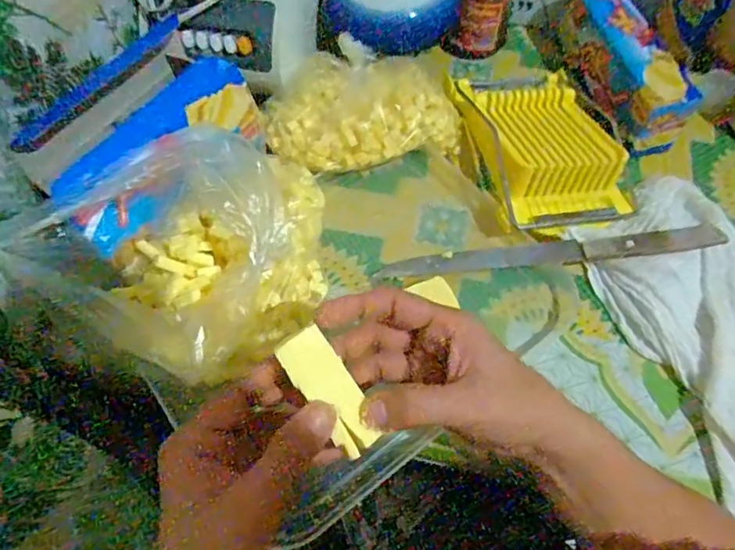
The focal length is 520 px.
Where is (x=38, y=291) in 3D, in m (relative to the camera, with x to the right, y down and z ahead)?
(-0.223, 0.011, 0.355)

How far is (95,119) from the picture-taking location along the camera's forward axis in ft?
1.42

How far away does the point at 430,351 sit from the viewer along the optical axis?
285mm

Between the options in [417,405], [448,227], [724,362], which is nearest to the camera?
[417,405]

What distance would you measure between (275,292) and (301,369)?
0.14 m

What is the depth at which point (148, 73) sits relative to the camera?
45.3cm

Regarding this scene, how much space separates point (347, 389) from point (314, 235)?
0.561ft

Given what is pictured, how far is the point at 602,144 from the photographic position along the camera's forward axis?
17.94 inches

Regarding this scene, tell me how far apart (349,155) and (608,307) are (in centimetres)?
24.9

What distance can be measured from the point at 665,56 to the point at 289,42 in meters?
0.34

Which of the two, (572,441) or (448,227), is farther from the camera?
(448,227)

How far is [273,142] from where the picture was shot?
47.1 cm

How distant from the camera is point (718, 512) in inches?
13.42

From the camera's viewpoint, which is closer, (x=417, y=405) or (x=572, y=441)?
(x=417, y=405)

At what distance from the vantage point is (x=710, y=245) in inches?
16.52

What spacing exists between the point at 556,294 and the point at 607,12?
285 mm

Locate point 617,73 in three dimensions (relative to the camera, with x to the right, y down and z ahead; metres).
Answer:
(0.234, -0.189, 0.490)

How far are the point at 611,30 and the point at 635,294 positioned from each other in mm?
259

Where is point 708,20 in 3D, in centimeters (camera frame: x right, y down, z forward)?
(32.8, -24.5, 50.3)

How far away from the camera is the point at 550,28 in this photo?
22.71 inches

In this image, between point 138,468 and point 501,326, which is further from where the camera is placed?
point 501,326

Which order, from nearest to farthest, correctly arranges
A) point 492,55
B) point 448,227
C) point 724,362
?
1. point 724,362
2. point 448,227
3. point 492,55

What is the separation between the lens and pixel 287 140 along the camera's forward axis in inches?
18.18
